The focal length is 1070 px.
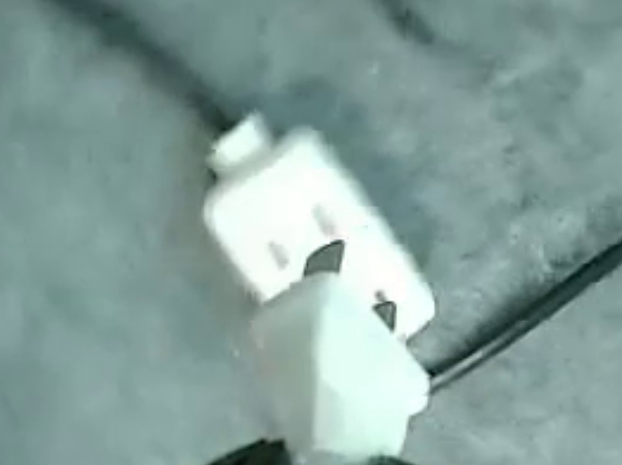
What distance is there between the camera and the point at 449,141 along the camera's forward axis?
23.5cm

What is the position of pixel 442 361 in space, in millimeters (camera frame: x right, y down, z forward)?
(31, 30, 247)

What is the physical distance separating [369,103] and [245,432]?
0.081 m

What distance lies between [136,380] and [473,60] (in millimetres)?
103

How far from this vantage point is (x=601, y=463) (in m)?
0.254

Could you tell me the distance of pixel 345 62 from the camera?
230 millimetres

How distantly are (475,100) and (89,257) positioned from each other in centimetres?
9.1

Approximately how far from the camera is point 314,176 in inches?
8.57

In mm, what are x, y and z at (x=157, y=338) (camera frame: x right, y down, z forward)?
(-34, 24, 242)

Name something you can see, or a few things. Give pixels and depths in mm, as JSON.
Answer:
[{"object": "white outlet socket", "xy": [302, 217], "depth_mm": 218}, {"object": "white two-prong plug", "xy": [333, 380], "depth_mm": 143}]

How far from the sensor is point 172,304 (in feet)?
0.789

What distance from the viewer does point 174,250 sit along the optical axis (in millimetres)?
238

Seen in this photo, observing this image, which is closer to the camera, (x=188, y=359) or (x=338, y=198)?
(x=338, y=198)

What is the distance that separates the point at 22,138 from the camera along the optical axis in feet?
0.757

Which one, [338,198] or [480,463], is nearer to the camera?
[338,198]

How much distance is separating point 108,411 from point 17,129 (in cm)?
6.5

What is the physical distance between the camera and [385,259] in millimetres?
221
